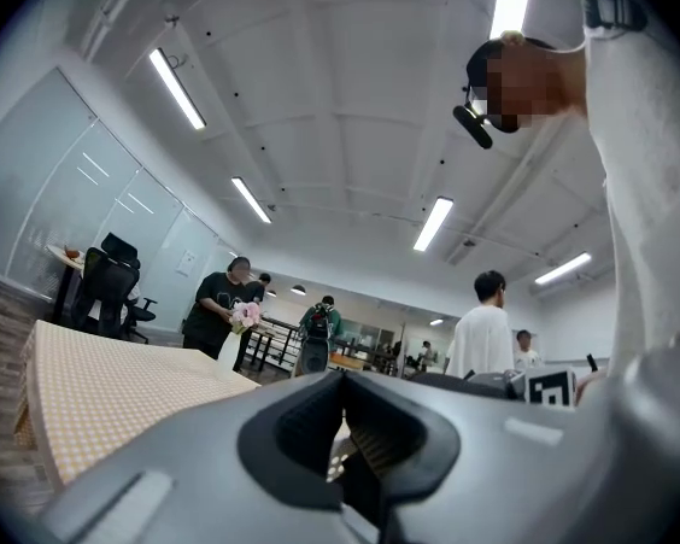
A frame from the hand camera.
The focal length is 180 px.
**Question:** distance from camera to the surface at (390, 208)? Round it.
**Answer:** 3.5 m

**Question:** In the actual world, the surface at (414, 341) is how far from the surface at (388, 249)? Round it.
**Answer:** 2.5 m

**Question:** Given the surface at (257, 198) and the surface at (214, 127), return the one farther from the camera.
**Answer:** the surface at (257, 198)

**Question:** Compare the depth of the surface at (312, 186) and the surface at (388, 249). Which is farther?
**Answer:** the surface at (388, 249)

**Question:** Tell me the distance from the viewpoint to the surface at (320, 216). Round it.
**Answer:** 4.3 m

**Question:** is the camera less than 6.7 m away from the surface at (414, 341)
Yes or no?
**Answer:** yes

